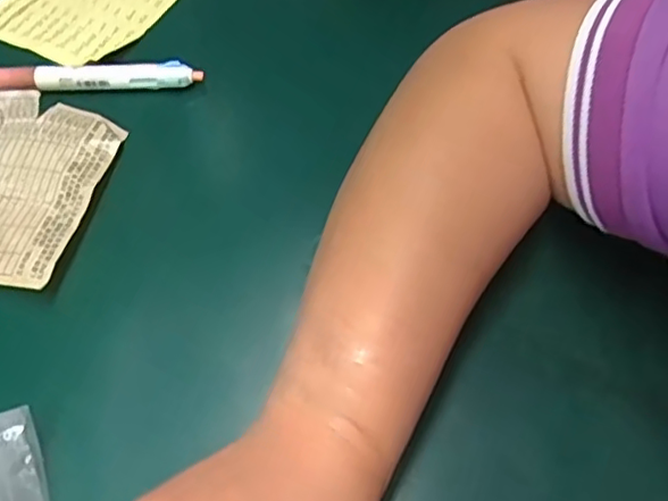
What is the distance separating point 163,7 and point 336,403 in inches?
11.93

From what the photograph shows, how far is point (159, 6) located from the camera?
42.3 centimetres

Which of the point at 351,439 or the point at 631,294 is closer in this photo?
the point at 351,439

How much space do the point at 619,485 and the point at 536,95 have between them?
158 mm

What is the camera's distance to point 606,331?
294 mm

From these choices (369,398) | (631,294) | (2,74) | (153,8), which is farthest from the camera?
(153,8)

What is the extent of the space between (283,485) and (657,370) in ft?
0.562

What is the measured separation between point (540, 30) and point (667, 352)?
5.64 inches

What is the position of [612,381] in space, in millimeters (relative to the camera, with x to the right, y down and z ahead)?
(115, 54, 286)

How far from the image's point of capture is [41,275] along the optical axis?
301 millimetres

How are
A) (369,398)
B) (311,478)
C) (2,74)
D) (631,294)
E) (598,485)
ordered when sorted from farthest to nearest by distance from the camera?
(2,74) → (631,294) → (598,485) → (369,398) → (311,478)

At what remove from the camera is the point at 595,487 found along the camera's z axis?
0.868 ft

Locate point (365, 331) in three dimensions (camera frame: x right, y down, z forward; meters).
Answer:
(0.011, 0.029, 0.243)

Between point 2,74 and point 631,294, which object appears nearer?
point 631,294

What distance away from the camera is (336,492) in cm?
21.1

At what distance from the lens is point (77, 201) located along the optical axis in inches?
12.86

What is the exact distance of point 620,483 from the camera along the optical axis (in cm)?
26.5

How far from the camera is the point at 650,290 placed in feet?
0.979

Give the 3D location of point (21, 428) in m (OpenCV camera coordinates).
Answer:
(-0.119, 0.068, 0.249)

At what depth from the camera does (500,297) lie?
0.302 m

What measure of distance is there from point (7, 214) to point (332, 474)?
21.6 centimetres

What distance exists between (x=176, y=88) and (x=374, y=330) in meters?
0.208

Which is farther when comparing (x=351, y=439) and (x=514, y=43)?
(x=514, y=43)
